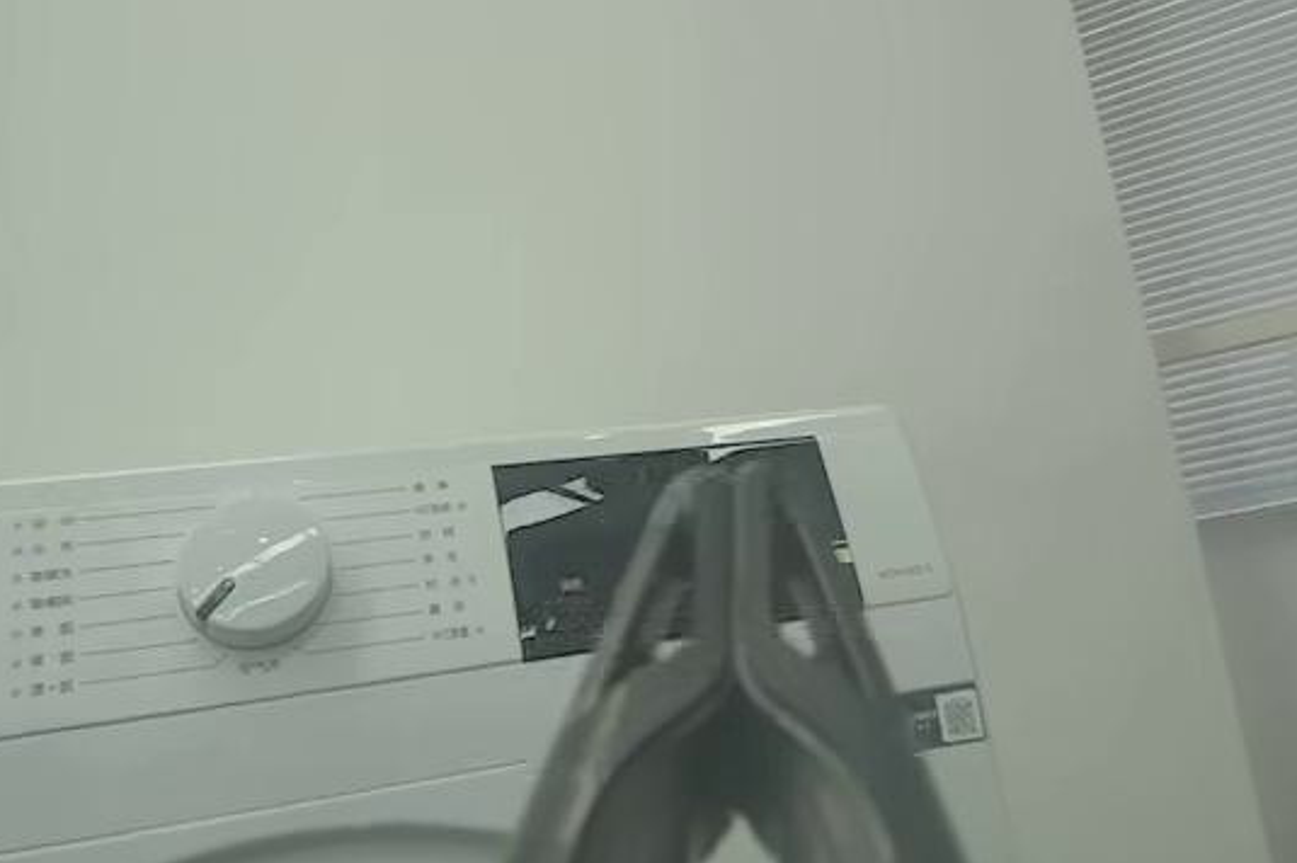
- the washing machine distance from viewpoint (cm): 40.7
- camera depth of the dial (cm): 44.3
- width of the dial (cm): 5.6
